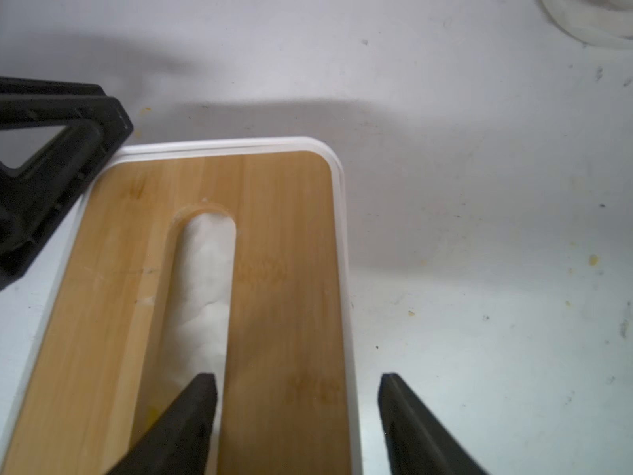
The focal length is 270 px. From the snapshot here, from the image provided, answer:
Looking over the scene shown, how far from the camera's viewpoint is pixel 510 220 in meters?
0.187

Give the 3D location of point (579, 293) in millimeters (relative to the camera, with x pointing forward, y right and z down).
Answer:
(186, 167, 34)

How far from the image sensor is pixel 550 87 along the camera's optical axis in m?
0.190

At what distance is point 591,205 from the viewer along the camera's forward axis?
0.189 m

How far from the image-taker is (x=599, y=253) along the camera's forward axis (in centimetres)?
18.8

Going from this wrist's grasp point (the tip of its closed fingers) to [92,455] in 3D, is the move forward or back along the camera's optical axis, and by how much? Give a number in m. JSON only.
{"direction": "back", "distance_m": 0.017}

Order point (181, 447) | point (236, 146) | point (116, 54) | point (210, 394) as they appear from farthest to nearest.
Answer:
point (116, 54), point (236, 146), point (210, 394), point (181, 447)

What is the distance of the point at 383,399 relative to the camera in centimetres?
9.5

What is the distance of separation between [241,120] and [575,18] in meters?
0.232

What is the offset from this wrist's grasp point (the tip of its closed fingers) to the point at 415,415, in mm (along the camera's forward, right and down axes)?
(-20, 34, -5)

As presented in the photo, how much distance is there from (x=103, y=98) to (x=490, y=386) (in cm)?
26.7

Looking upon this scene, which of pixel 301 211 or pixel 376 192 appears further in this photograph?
pixel 376 192

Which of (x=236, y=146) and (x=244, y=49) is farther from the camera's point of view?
(x=244, y=49)

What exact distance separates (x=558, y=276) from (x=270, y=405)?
201 millimetres

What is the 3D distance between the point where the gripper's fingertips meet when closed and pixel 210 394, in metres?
0.029

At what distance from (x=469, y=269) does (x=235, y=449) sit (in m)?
0.168

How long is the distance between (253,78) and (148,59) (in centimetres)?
8.0

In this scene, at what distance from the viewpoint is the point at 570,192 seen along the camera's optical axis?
188 millimetres

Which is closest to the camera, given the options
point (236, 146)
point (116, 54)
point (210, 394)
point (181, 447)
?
point (181, 447)

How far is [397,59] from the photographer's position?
18.8 centimetres

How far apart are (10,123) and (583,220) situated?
0.300 metres

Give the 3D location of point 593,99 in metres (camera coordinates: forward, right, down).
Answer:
(0.191, 0.181, -0.084)

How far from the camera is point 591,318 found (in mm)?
186

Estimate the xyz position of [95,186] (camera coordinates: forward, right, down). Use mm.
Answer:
(113, -102, -22)

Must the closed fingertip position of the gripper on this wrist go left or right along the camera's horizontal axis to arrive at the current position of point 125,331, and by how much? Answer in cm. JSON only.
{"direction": "left", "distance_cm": 6.0}

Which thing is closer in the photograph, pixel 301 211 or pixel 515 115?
pixel 301 211

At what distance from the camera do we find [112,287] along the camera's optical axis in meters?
0.094
